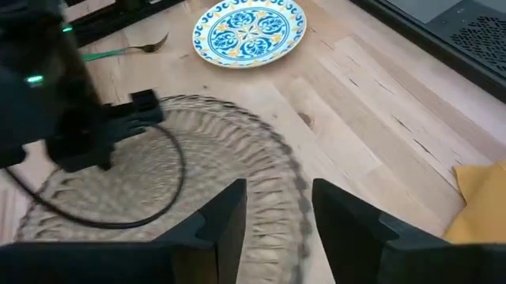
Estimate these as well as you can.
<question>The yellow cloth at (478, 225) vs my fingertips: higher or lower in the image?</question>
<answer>lower</answer>
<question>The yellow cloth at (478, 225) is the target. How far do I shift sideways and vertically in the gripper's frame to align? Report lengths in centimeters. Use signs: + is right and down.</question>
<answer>+21.5, +11.2</answer>
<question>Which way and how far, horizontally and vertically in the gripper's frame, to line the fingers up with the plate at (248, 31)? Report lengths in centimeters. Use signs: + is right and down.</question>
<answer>-2.2, -8.4</answer>
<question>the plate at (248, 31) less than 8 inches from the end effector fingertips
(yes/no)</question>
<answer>no</answer>
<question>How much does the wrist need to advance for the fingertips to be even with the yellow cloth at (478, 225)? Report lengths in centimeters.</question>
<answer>11.5</answer>
